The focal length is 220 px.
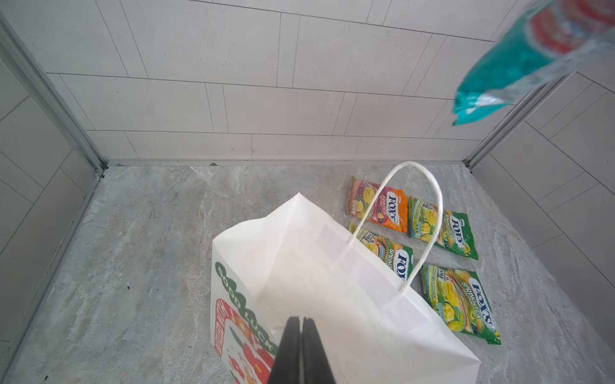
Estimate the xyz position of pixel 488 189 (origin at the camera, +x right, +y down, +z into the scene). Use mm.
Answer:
(670, -50, 747)

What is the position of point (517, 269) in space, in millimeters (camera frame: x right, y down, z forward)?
(564, 155, 546)

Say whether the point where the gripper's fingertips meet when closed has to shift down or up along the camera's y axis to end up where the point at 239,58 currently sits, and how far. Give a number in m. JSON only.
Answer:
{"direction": "up", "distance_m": 0.338}

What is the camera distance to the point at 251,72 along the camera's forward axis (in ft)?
1.558

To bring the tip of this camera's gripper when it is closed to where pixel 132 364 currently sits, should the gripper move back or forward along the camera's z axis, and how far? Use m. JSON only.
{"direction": "forward", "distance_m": 0.248}

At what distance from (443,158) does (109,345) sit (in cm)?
101.9

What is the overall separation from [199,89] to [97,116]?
0.244m

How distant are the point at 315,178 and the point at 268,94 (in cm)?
24.2

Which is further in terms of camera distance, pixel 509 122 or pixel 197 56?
pixel 509 122

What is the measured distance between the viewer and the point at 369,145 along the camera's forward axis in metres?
0.685

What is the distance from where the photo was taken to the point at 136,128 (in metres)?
0.532

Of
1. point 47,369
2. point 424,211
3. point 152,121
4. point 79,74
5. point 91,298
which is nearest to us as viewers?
point 47,369

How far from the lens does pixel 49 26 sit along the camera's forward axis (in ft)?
1.217

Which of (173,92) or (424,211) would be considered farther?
(424,211)

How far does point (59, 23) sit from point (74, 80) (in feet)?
0.313

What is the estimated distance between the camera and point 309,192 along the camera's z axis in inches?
23.34

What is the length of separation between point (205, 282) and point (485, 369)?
56.3 cm

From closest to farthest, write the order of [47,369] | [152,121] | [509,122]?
1. [47,369]
2. [152,121]
3. [509,122]

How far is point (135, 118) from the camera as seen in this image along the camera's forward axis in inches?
20.14

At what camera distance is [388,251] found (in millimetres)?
504

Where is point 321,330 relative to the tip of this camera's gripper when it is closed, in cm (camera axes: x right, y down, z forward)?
(2.3, 5.6, 10.1)

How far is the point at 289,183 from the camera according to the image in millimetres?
602

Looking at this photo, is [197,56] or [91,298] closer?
[91,298]

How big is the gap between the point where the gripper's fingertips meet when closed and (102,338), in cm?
44.4

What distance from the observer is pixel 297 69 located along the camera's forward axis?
1.582 feet

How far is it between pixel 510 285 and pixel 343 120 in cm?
56.5

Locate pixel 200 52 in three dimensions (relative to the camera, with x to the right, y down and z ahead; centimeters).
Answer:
(-19.4, -28.8, 43.2)
